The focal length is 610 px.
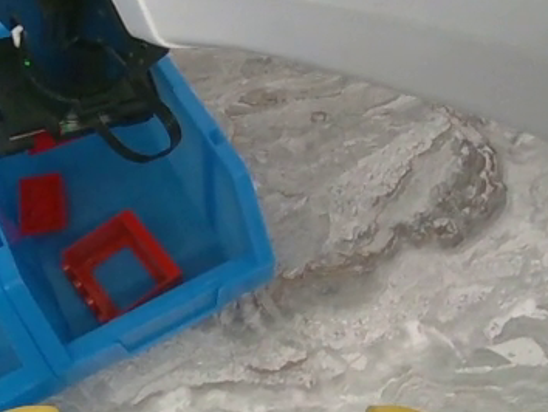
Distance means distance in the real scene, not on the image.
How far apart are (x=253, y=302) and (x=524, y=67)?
1.067 feet

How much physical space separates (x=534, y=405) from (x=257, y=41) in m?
0.34

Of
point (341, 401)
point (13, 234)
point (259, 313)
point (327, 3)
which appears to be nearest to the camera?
point (327, 3)

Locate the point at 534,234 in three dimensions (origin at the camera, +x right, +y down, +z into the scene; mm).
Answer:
(191, 21, 472)

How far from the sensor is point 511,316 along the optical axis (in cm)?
43.7

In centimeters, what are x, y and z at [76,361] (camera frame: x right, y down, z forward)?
(-11.7, 9.2, 34.8)

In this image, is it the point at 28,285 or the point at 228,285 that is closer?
the point at 28,285

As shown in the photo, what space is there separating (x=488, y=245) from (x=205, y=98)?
0.838 feet

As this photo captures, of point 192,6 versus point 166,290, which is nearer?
point 192,6

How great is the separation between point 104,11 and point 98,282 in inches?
10.13

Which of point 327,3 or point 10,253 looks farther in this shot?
point 10,253

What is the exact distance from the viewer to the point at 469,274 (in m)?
0.45

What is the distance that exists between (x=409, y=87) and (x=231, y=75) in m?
0.40

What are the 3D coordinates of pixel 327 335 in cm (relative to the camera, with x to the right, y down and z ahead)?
(3.6, 8.9, 42.3)

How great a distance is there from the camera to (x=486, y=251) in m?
0.46

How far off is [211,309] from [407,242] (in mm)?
159

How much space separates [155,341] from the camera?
0.39 metres

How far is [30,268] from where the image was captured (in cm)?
37.1

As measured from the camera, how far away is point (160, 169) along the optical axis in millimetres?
482

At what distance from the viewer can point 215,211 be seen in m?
0.42

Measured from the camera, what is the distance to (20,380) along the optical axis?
0.34 m

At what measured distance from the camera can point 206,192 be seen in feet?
1.40

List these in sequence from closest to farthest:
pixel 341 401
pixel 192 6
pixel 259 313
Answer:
pixel 192 6 < pixel 341 401 < pixel 259 313
